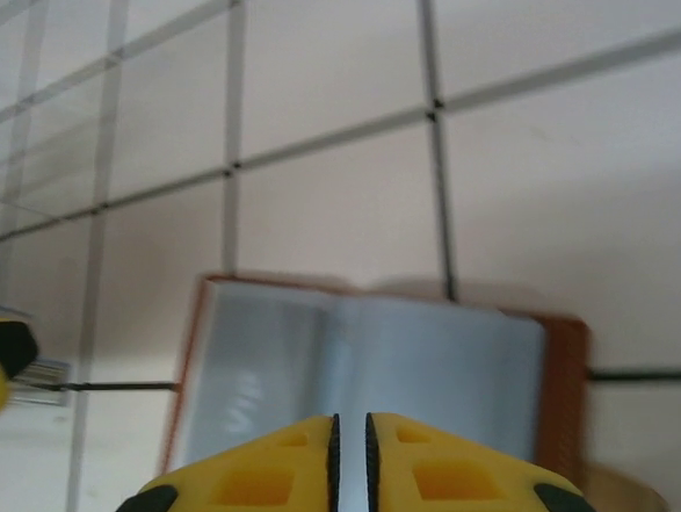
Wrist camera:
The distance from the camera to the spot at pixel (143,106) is 10.4 inches.
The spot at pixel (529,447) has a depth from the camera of 5.1 inches.
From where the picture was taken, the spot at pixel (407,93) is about 7.2 inches away.
